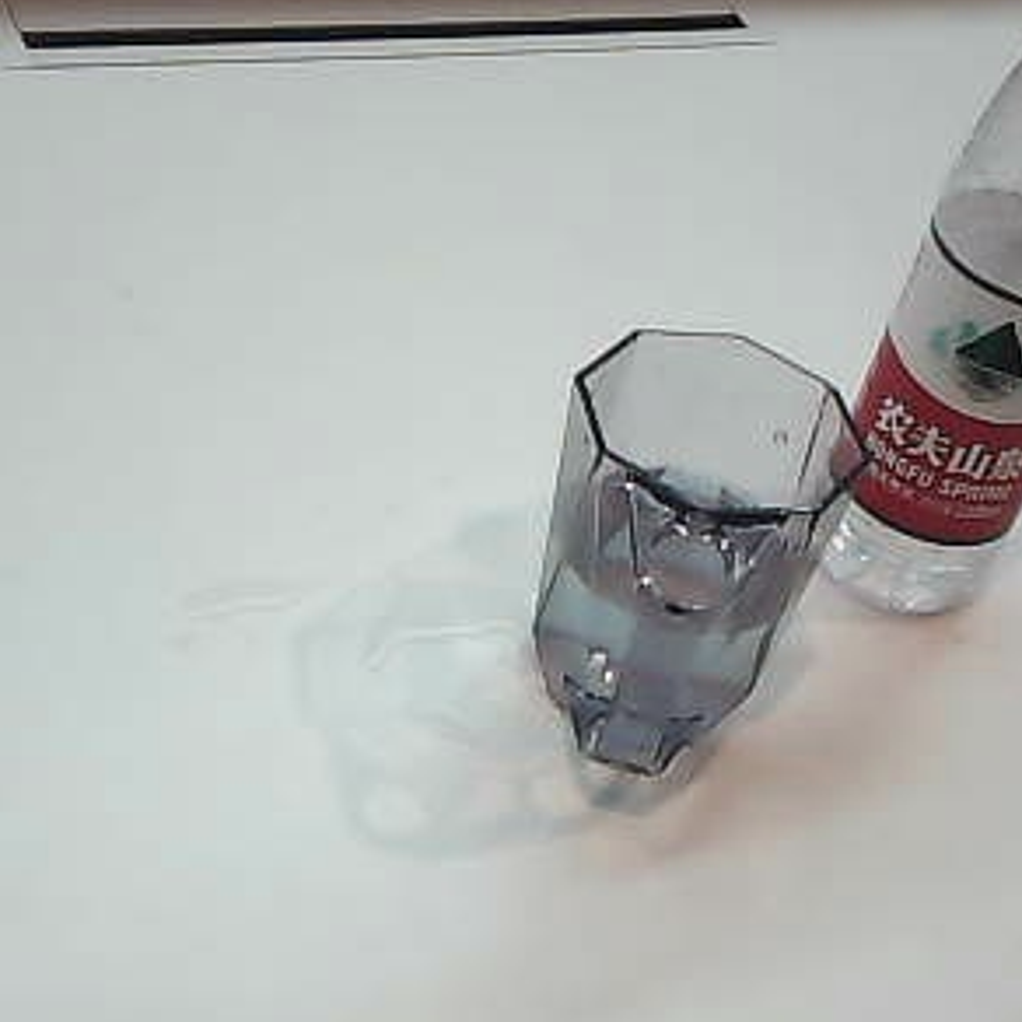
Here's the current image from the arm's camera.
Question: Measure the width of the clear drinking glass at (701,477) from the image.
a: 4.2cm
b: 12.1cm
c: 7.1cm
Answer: c: 7.1cm

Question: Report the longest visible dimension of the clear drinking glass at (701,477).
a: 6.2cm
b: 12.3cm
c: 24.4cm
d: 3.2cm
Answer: b: 12.3cm

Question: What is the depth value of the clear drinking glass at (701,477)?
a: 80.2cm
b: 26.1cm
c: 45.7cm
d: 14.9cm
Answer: c: 45.7cm

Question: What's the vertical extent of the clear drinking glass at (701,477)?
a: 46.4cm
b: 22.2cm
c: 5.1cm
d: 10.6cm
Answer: d: 10.6cm

